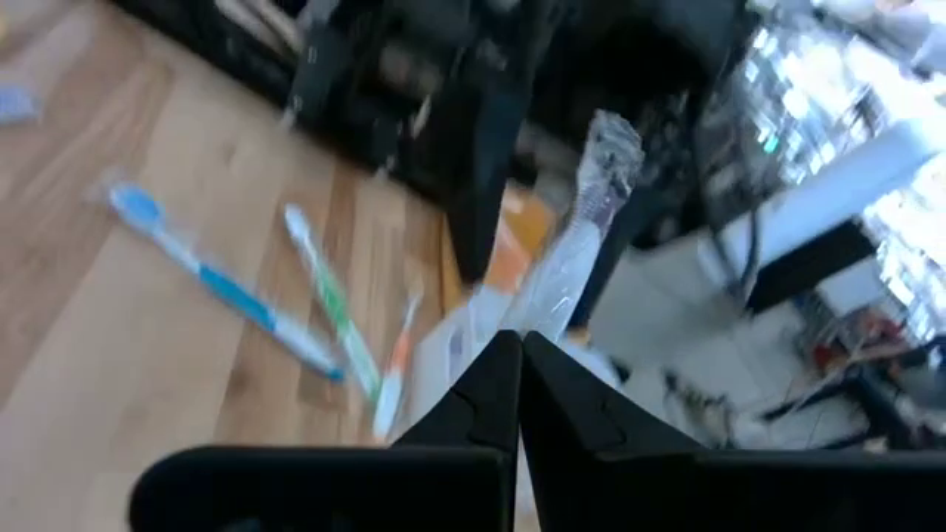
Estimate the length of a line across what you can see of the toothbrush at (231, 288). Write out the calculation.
Physical span: about 18.9 cm
Edge pixels: (112, 187), (339, 380)
Span in pixels = sqrt((339 - 112)^2 + (380 - 187)^2) = 298 px
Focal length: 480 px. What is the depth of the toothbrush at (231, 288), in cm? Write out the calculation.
Distance = focal length * physical span / span in pixels = 480 * 18.9 / 298 = 30.4 cm
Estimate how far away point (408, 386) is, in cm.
37.7
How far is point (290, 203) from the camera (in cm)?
40.6
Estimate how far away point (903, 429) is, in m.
2.477
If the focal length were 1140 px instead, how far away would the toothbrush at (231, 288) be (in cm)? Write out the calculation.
Distance = focal length * physical span / span in pixels = 1140 * 18.9 / 298 = 72.3 cm
